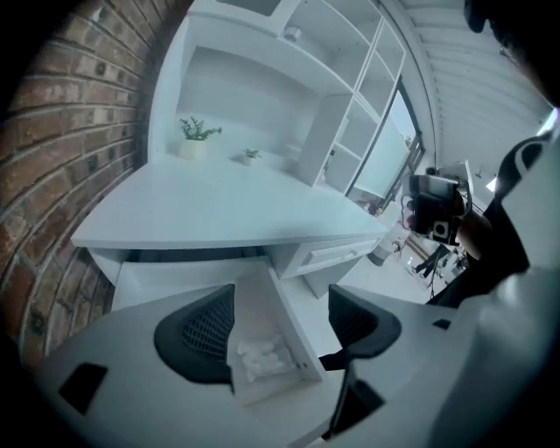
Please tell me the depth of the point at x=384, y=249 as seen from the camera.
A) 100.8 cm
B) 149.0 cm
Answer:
B
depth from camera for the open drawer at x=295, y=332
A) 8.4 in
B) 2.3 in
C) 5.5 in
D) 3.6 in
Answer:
A
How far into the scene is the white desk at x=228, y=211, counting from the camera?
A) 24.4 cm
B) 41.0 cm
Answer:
A
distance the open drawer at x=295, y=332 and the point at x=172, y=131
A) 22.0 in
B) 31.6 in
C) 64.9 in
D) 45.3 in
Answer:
B
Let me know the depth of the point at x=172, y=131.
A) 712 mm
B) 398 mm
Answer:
B
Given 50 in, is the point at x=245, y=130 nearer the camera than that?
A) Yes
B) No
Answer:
A
